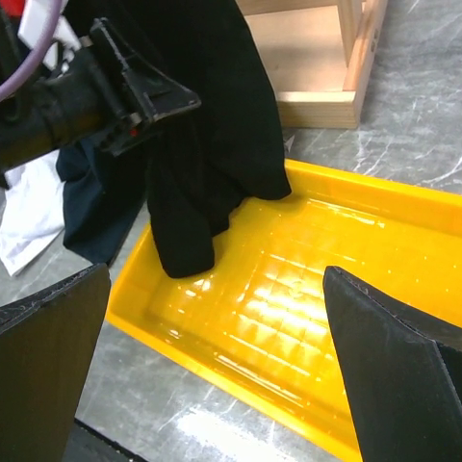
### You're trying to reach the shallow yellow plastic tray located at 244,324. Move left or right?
right

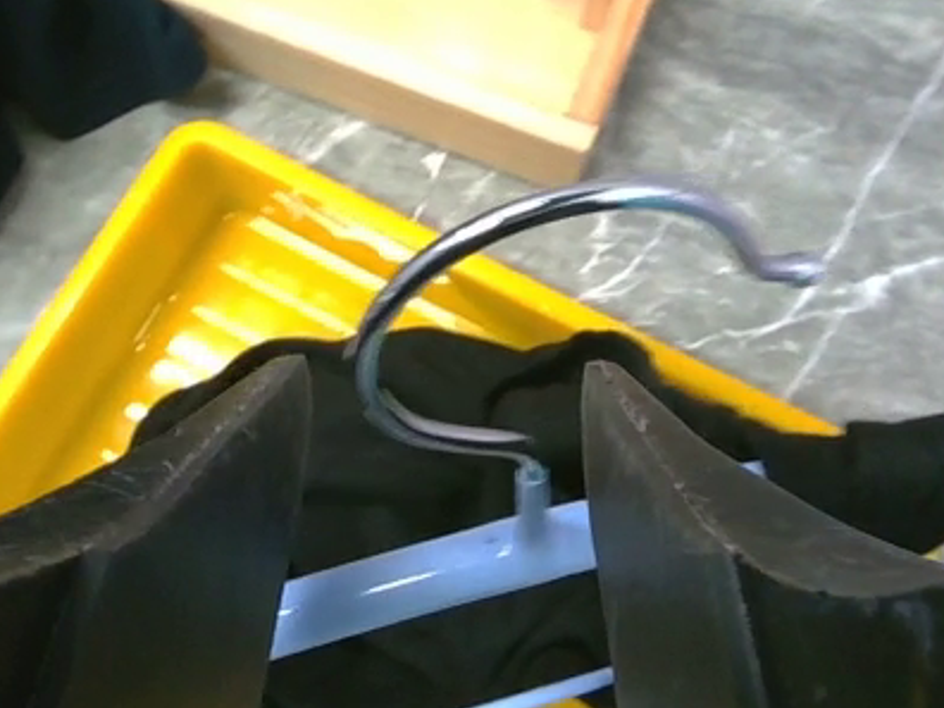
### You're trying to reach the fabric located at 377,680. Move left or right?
left

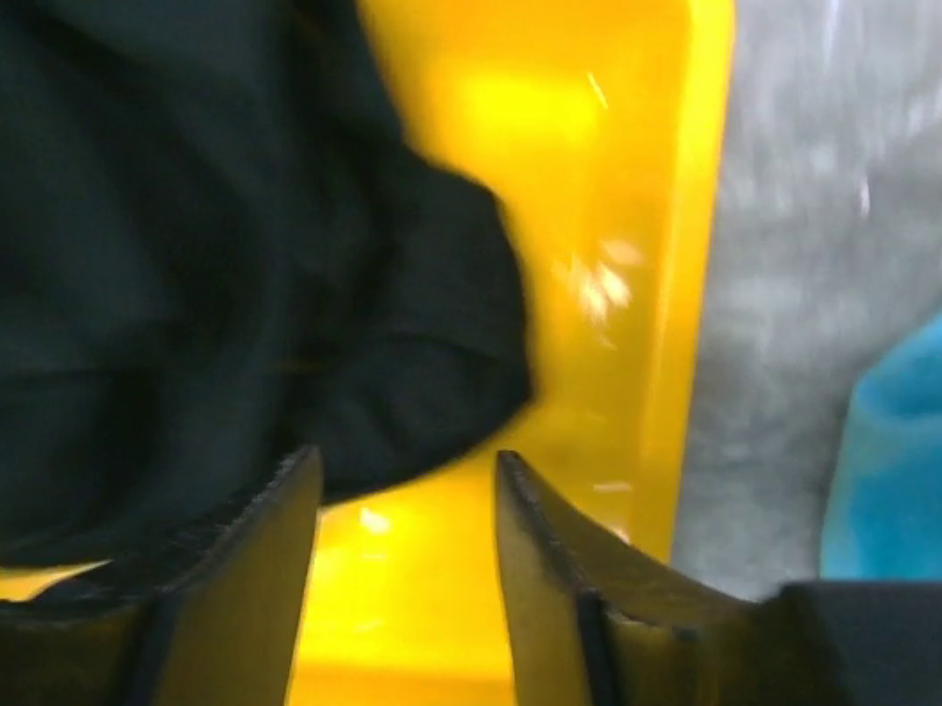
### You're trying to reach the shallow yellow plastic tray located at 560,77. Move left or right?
right

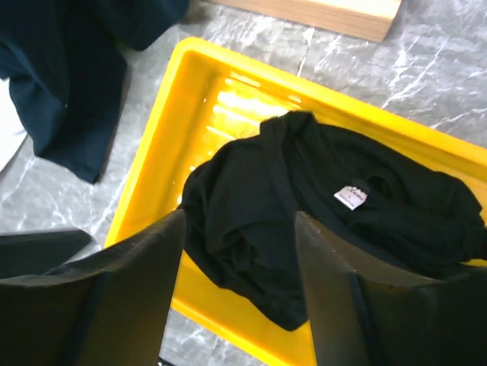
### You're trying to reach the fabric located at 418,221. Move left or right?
right

